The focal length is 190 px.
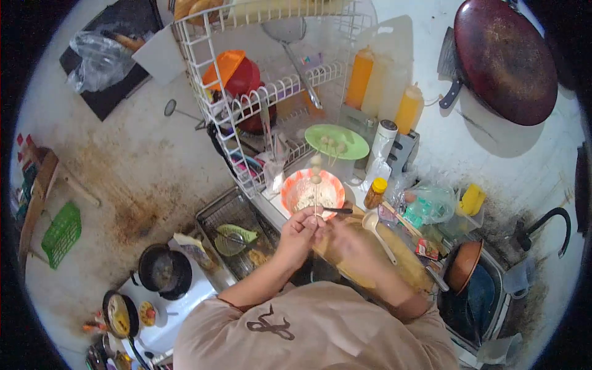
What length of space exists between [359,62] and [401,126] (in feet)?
0.834

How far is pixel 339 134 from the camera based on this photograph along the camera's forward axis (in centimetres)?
59.4

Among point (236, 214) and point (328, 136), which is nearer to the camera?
point (328, 136)

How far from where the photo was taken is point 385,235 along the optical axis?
52.6 centimetres

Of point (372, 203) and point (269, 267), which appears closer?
point (269, 267)

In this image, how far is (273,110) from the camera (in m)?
0.643

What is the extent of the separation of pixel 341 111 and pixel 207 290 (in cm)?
84.3

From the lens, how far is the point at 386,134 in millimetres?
507

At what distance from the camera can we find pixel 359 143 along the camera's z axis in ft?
1.851

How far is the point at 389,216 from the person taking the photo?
1.860ft

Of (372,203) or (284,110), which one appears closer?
(372,203)

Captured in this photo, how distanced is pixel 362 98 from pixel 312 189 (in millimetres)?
364

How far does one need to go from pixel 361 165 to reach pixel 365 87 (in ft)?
1.002

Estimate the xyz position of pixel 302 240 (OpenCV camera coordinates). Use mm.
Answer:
(3, 89, 324)

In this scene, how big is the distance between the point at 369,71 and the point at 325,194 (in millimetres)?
434

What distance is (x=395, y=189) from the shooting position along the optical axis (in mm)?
594

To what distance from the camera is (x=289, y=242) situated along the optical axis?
320 millimetres

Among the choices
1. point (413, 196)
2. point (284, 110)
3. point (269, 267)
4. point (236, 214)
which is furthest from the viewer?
point (236, 214)

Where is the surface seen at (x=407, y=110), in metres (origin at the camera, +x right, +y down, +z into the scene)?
(0.340, -0.250, 0.491)

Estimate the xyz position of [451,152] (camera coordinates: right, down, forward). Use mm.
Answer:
(510, -126, 480)

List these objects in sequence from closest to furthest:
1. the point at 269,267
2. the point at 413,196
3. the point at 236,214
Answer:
the point at 269,267, the point at 413,196, the point at 236,214

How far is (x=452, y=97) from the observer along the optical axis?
35.2cm

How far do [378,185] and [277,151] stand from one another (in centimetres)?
33.5
